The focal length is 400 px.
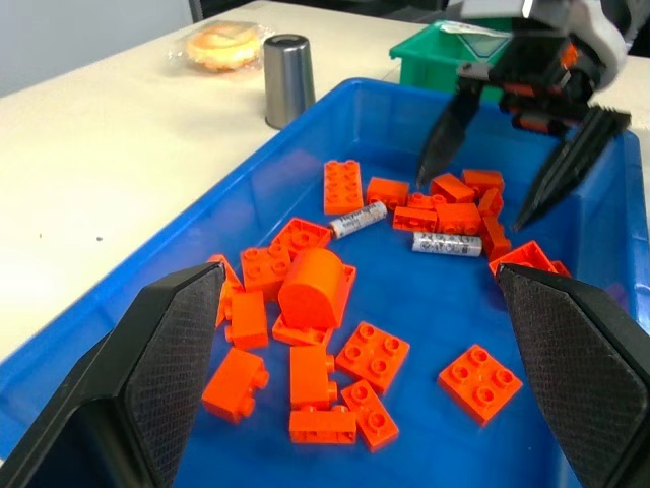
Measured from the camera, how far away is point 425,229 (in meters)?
0.290

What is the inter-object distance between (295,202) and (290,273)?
0.113 meters

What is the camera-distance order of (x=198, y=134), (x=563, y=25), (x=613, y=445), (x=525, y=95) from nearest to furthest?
(x=613, y=445), (x=563, y=25), (x=525, y=95), (x=198, y=134)

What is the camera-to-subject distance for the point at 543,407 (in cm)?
8.2

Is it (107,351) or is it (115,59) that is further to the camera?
(115,59)

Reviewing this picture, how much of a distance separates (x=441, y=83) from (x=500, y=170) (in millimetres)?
100

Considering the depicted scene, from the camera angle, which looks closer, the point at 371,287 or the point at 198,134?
the point at 371,287

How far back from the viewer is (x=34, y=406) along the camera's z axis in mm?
160

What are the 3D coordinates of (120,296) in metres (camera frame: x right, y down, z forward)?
(-0.095, 0.023, 0.186)

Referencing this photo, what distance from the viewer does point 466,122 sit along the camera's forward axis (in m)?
0.280

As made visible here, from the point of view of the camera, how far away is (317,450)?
186 mm

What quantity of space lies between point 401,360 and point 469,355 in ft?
0.116

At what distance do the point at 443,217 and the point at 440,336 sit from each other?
0.093m

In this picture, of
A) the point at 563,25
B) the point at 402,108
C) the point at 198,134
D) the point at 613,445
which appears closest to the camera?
the point at 613,445

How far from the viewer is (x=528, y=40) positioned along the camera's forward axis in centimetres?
21.9

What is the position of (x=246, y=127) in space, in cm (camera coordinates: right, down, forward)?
(-8.3, -12.7, 42.8)

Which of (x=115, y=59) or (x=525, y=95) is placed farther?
(x=115, y=59)

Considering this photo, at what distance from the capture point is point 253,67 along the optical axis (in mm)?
556

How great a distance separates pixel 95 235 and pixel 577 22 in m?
0.338

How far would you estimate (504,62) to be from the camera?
0.743 ft

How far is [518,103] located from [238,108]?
32.2cm

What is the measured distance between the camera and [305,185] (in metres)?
0.323

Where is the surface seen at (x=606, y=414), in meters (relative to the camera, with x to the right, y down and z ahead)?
(0.045, 0.027, 0.063)
